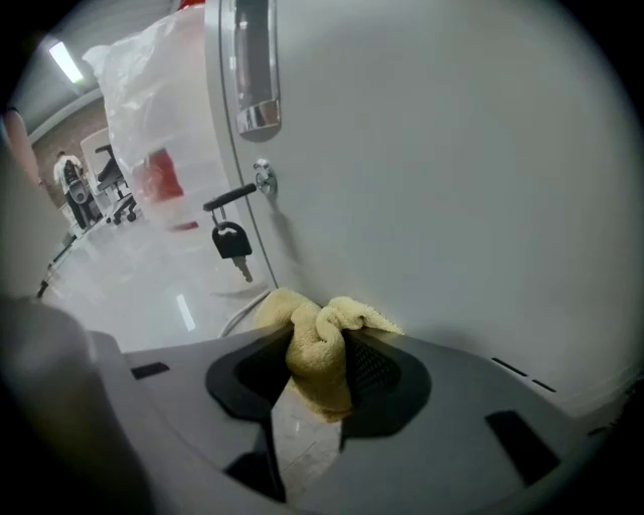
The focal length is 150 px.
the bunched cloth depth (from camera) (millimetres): 77
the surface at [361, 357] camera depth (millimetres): 70
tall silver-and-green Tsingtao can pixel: no tall silver-and-green Tsingtao can in this image
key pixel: [230, 243]
